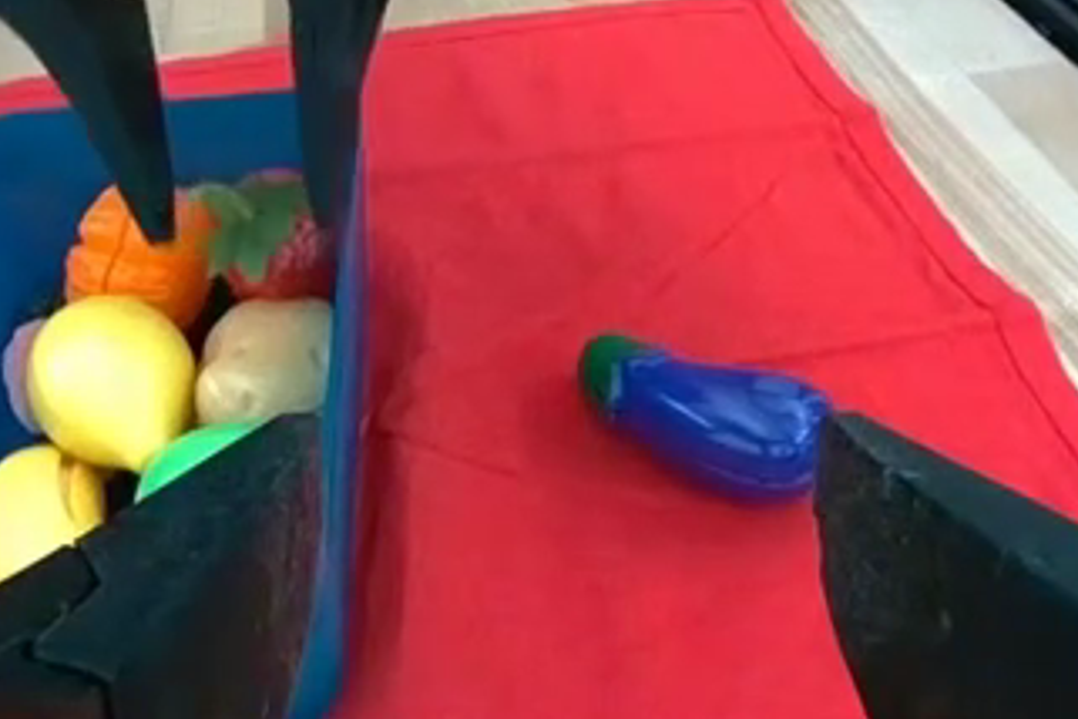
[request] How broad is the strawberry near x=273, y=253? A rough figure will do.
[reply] Around 3 cm, I'd say.
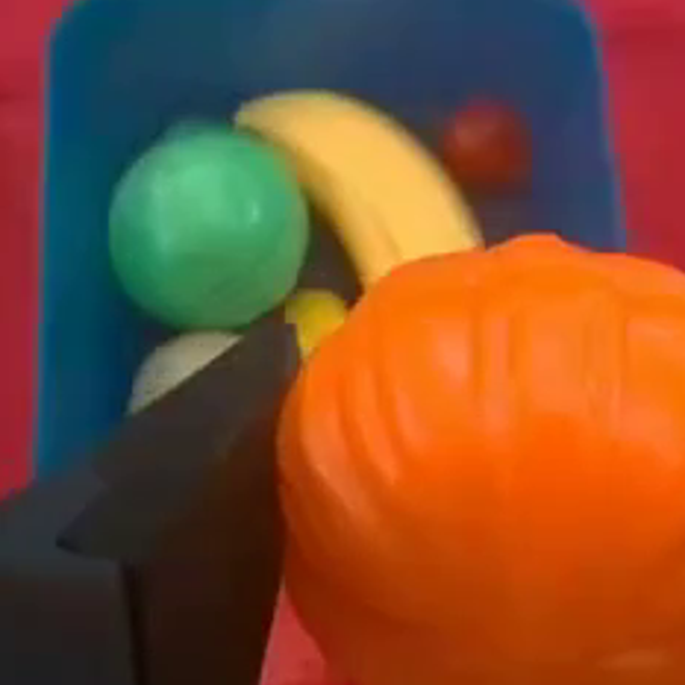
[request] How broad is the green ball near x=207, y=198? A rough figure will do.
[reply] Around 5 cm, I'd say.
